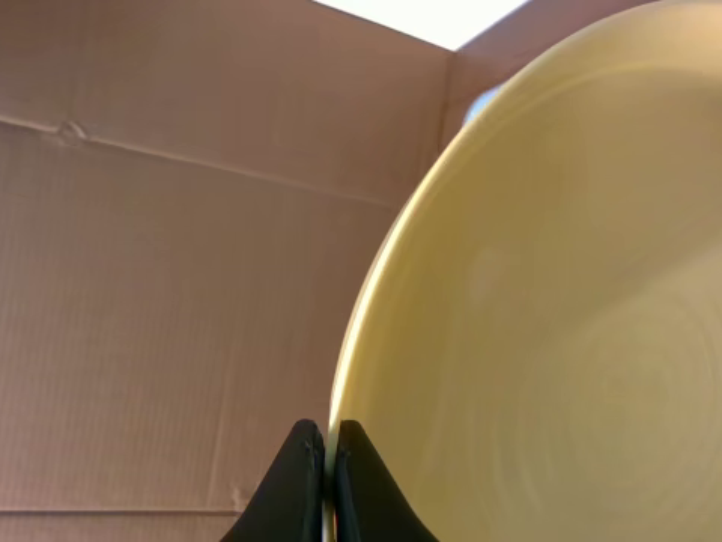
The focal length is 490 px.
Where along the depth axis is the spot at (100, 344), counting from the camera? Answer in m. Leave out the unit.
0.474
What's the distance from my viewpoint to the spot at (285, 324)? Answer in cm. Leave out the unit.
55.6
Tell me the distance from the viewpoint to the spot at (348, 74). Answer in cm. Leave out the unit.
58.2
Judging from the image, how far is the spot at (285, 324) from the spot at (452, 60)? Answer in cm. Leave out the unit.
39.9
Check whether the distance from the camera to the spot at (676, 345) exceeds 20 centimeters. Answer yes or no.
No
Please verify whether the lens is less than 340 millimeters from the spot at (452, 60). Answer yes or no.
No
